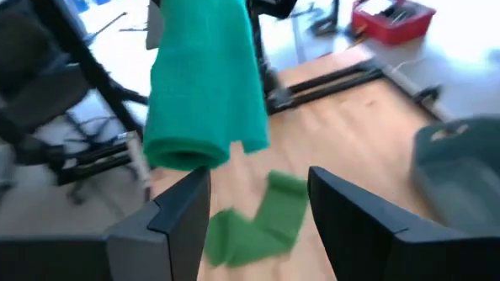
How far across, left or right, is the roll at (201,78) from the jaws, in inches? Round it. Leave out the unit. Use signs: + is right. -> -1
